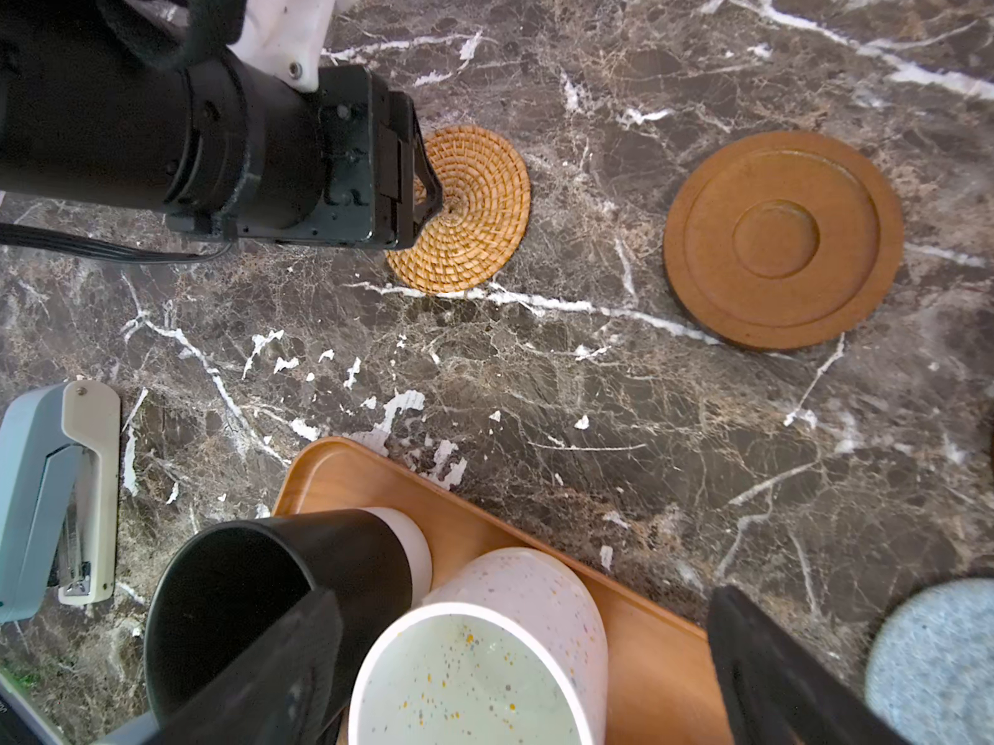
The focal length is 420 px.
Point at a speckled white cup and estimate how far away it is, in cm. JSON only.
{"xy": [488, 665], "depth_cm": 22.3}
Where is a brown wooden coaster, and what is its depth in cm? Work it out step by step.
Location: (786, 226)
Endpoints: (783, 132), (783, 348)
Size in pixels = 348 - 132 = 216 px
Actual size: about 10.8 cm
Distance from the camera = focal length * actual size / size in pixels = 420 * 10.8 / 216 = 21.0 cm
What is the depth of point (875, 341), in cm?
20.7
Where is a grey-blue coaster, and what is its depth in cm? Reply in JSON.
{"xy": [993, 663], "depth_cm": 17.9}
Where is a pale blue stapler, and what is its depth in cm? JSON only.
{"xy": [45, 521], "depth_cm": 28.2}
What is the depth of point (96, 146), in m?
0.109
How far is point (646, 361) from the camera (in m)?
0.234
